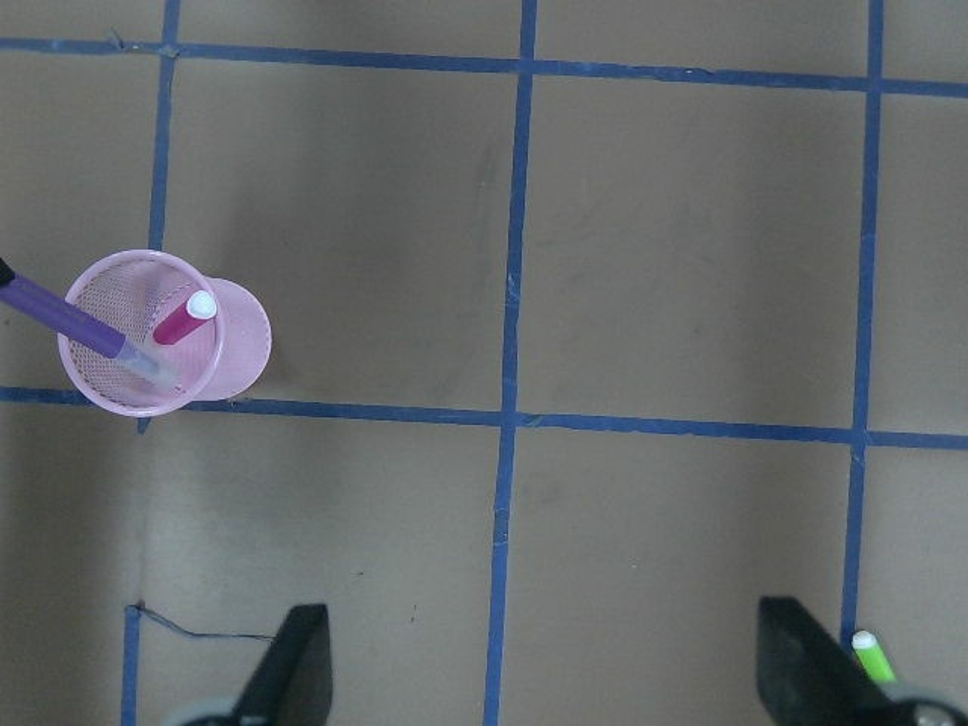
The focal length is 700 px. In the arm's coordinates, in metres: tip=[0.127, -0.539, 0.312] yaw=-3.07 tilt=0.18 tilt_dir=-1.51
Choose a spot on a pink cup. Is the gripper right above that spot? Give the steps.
Pink cup: pixel (132, 288)
Going straight down, the gripper lands at: (507, 478)
Gap right in the image ≈ -0.223 m
Gap up in the image ≈ 0.125 m
Image right, in the arm's axes = (cos(yaw), sin(yaw)) = (cos(-3.07), sin(-3.07)) = (-0.997, -0.072)
Image up, in the arm's axes = (-sin(yaw), cos(yaw)) = (0.072, -0.997)
Move = gap right · image right + gap up · image up = -0.223 · (-0.997, -0.072) + 0.125 · (0.072, -0.997) = (0.231, -0.109) m
Target = tip + move = (0.127, -0.539) + (0.231, -0.109) = (0.358, -0.648) m
Distance to move = √(0.231² + (-0.109)²) = 0.255 m
Lined up (within 0.02 m)? 0.255 ≥ 0.02, so no
